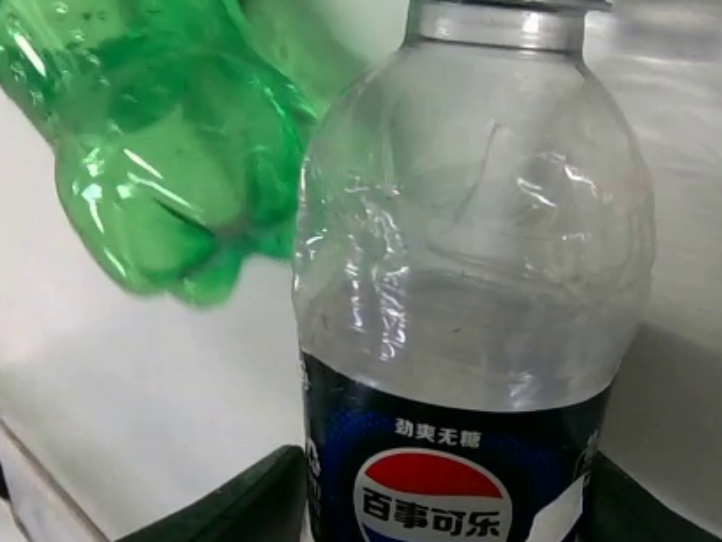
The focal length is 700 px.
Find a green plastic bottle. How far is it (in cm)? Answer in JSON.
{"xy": [126, 57], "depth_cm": 15.2}
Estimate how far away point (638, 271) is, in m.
0.112
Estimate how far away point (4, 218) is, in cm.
36.9
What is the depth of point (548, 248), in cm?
9.5
